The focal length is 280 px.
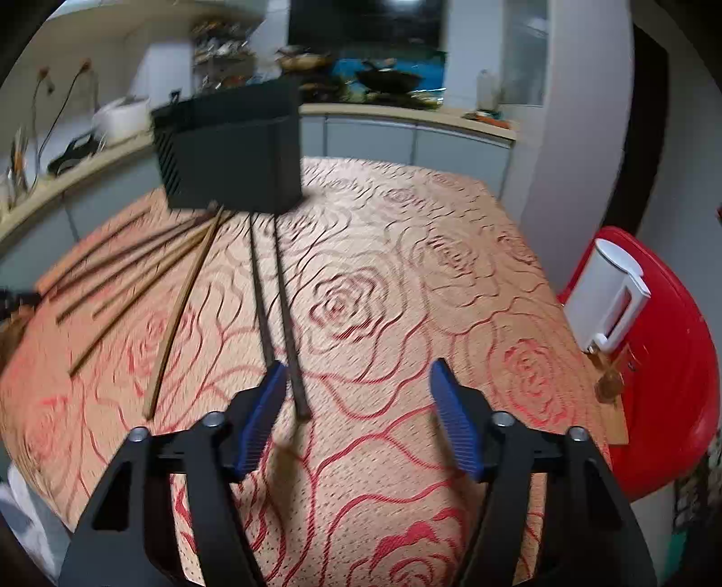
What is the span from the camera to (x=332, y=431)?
127mm

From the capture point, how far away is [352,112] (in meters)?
0.918

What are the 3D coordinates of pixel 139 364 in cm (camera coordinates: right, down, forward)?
(-15.0, 4.7, 14.1)

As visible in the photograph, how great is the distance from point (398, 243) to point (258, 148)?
0.595 ft

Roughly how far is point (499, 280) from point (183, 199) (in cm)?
40.5

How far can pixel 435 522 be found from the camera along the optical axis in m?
0.091

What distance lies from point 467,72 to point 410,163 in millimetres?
786

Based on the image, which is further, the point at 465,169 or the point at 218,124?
the point at 465,169

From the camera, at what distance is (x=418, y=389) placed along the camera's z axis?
148 mm

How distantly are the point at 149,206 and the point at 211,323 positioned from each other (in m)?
0.359

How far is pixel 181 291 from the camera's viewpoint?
19.9 centimetres

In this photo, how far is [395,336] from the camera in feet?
0.583

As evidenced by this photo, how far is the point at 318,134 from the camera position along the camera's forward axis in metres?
1.004

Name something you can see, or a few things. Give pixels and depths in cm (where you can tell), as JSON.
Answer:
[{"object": "thin dark chopstick", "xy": [289, 325], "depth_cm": 18.0}, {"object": "white container", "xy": [606, 294]}, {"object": "red chair", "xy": [667, 361]}]

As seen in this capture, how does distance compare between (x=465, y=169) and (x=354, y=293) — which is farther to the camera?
(x=465, y=169)

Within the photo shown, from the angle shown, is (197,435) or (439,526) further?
(439,526)

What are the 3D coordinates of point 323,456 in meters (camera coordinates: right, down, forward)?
(-0.017, 0.077, 0.117)

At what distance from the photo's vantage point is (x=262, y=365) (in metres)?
0.155
